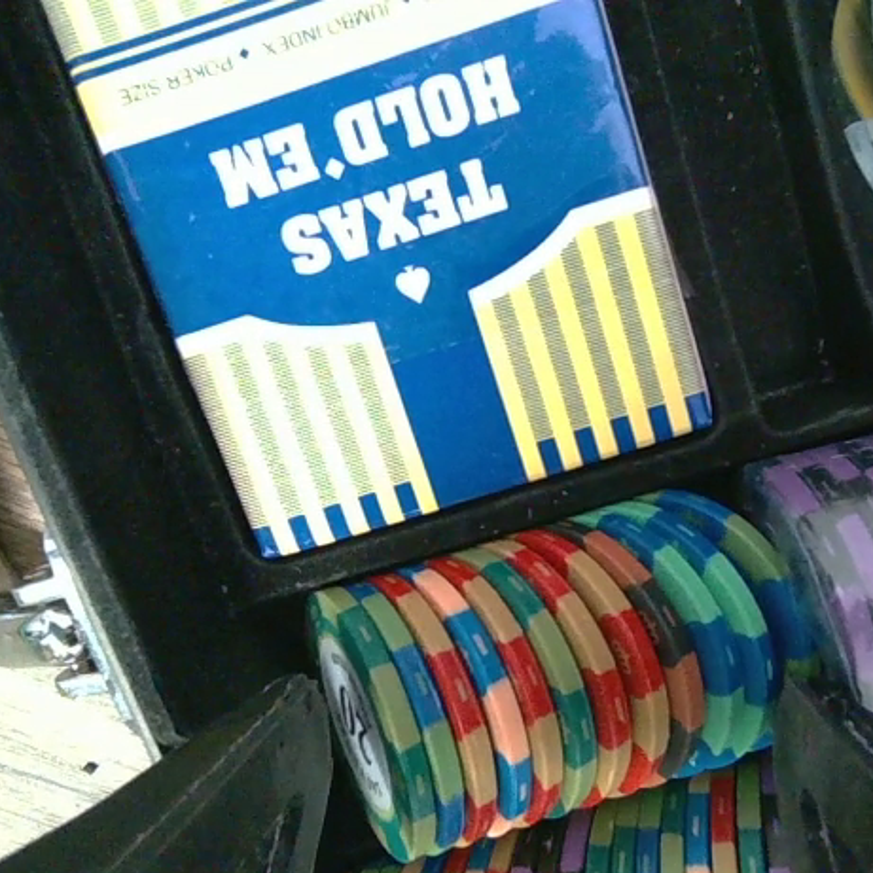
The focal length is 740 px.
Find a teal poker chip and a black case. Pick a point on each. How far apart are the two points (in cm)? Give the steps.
Teal poker chip: at (366, 695), depth ≈ 9.1 cm
Black case: at (803, 326), depth ≈ 11.6 cm
Offset across the image ≈ 8.0 cm
Depth offset = 11.6 − 9.1 = 2.5 cm
Distance = √(offset across the image² + depth offset²) = √(8.0² + 2.5²) = 8.4 cm
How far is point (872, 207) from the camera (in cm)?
10.1
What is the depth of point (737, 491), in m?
0.10
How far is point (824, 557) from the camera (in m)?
0.09
